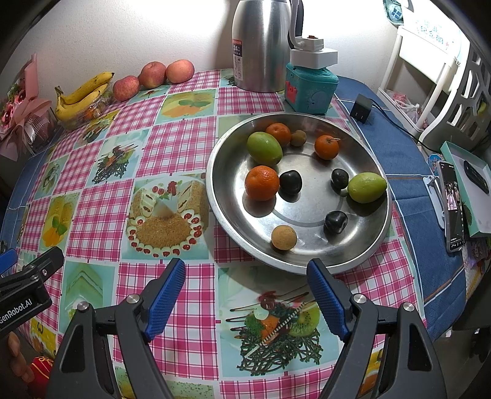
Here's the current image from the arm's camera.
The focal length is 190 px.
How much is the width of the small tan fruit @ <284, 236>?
2.6 centimetres
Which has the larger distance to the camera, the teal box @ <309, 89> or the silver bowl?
The teal box
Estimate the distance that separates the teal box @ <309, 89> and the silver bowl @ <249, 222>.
24.0 centimetres
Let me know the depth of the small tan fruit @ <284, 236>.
18.2 centimetres
